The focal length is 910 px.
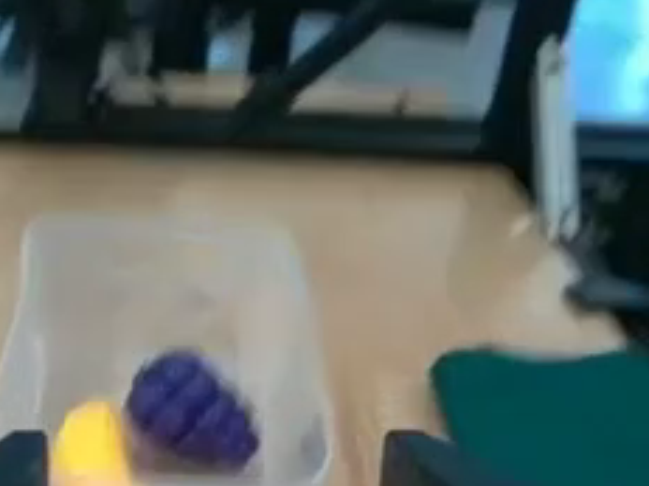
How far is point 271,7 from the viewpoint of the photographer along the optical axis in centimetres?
106.2

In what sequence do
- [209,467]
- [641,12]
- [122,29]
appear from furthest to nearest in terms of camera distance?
[641,12]
[122,29]
[209,467]

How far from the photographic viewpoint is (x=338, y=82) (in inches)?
34.74

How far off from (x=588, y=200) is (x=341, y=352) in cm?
35.0

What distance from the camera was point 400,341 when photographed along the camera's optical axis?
1.782ft

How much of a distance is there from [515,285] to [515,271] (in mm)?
21

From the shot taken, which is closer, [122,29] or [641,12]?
[122,29]

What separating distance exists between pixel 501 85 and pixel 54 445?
498 mm

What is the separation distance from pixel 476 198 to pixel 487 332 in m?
0.19

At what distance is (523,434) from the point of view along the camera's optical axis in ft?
1.50

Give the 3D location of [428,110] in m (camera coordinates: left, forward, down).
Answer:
(-0.086, 0.843, -0.114)

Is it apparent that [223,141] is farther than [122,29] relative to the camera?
Yes

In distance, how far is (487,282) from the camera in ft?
2.03

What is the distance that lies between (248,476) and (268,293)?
0.321 ft

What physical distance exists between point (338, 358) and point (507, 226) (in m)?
0.22

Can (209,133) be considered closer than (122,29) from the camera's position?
No

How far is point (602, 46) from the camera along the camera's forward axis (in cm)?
386.7

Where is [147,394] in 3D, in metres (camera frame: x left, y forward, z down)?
(0.079, 0.400, 0.068)

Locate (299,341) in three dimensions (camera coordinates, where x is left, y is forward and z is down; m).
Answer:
(0.013, 0.422, 0.045)

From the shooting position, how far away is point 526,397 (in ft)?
1.57

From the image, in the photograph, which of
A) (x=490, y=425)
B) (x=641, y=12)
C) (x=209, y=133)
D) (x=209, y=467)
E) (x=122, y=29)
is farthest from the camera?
(x=641, y=12)

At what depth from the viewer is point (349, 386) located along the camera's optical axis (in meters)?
0.50

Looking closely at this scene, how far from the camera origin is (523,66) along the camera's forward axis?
0.74m
